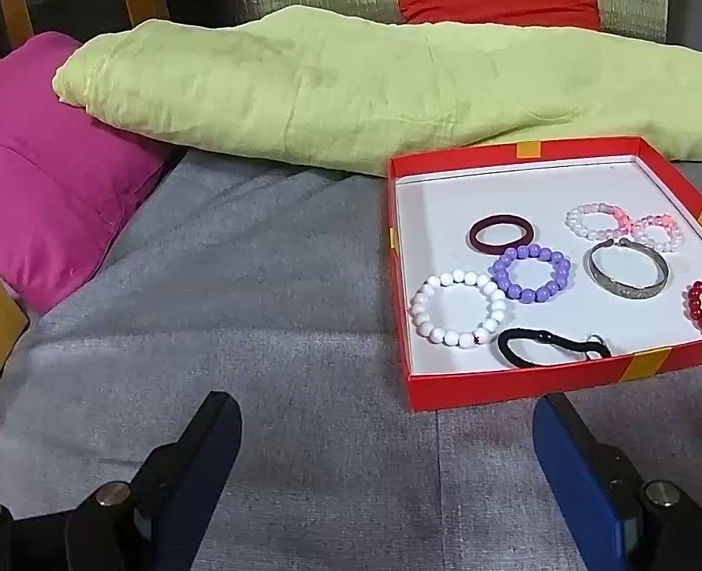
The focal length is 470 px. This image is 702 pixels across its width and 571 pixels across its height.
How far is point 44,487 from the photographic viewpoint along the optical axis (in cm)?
24.8

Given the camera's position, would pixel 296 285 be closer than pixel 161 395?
No

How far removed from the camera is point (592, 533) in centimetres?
7.2

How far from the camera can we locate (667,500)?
6.5 centimetres

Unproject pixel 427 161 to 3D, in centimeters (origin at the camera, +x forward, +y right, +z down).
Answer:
(43.8, 7.3, -11.9)

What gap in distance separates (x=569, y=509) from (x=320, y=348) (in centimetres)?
23.4

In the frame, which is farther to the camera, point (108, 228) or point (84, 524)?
point (108, 228)

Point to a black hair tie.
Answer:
(546, 348)

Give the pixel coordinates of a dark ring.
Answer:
(501, 234)

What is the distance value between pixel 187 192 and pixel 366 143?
0.666 ft

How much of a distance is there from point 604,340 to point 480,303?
0.282 ft

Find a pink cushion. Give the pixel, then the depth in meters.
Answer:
(15, 178), 0.402 meters

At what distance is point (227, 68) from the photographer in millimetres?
430

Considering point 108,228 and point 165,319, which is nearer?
point 165,319

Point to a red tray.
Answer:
[584,382]

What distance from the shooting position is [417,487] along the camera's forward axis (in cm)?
22.3

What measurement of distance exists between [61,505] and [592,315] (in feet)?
1.20

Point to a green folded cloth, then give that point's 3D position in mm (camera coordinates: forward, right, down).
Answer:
(423, 94), at (437, 70, -189)

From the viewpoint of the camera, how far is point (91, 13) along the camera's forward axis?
75.4cm

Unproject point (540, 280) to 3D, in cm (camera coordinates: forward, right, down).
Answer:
(31.1, 13.2, -0.3)

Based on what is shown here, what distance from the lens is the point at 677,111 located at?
0.39 m

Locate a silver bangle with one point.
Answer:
(628,268)

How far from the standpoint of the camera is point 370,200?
43.8cm
